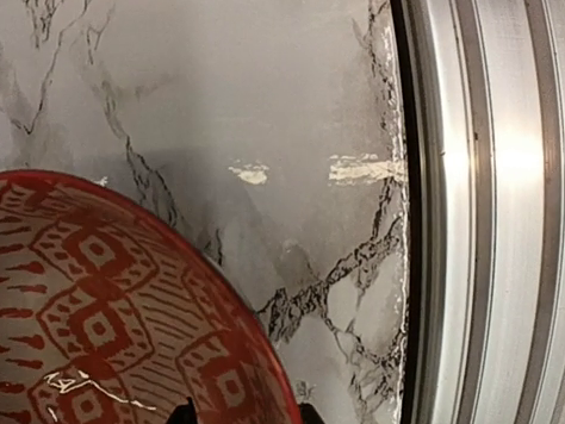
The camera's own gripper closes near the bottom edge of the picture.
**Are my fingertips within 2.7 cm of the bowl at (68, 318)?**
No

